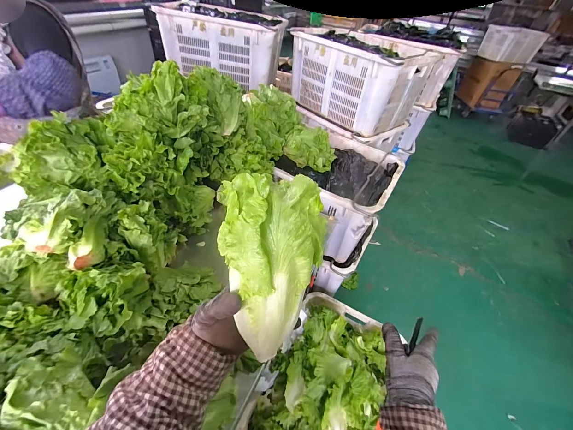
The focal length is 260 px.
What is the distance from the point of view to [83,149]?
660 millimetres

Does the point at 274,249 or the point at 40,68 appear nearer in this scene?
the point at 274,249

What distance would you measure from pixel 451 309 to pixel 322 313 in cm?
120.1

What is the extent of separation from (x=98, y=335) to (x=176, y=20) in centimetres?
166.8

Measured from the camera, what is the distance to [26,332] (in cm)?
46.3

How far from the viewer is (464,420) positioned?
1.448 m

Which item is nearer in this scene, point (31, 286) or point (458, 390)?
point (31, 286)

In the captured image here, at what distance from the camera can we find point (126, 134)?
26.51 inches

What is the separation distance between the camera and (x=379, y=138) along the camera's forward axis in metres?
1.367

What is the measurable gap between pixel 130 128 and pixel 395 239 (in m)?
2.041

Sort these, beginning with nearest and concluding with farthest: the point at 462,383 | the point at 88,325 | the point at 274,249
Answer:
the point at 274,249, the point at 88,325, the point at 462,383

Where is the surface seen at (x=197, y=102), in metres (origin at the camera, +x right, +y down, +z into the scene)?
(-0.244, -0.309, 0.707)

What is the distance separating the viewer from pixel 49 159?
644 millimetres

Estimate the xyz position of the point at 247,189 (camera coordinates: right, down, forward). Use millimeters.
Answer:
(-47, -31, 314)

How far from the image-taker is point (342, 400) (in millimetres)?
802

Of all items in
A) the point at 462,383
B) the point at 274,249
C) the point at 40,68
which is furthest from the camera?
the point at 462,383

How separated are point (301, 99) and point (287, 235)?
1449mm

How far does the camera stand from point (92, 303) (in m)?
0.466

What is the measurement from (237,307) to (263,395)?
2.902 feet

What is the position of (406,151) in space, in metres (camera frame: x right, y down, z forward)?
(0.984, -0.522, 2.102)

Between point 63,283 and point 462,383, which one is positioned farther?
point 462,383

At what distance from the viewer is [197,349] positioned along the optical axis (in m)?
0.292

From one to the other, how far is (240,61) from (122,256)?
4.501 ft
